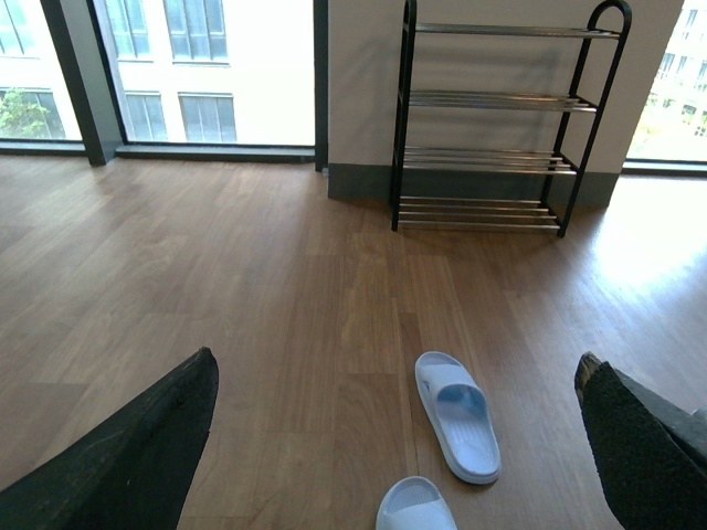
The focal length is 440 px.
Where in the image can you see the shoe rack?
[492, 102]

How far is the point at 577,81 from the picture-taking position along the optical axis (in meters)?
1.251

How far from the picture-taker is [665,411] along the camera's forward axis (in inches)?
3.05

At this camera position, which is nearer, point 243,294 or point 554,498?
point 554,498

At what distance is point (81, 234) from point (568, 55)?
146.5cm

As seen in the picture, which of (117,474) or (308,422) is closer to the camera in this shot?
(117,474)

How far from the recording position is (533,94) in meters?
1.293

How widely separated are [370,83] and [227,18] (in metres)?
0.800

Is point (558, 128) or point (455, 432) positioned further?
point (558, 128)

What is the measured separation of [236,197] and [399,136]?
0.599 m

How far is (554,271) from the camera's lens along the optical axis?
3.611 feet

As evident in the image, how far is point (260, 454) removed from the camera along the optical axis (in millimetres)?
652

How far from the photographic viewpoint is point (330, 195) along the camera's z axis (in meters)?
1.506

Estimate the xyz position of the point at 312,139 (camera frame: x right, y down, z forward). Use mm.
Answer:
(-177, -565, 1900)

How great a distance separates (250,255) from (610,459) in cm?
110.9

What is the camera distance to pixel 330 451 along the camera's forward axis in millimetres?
660

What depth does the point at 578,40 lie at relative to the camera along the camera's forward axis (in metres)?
1.213

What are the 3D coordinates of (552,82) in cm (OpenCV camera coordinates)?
(58.0, -54.8, 127.0)
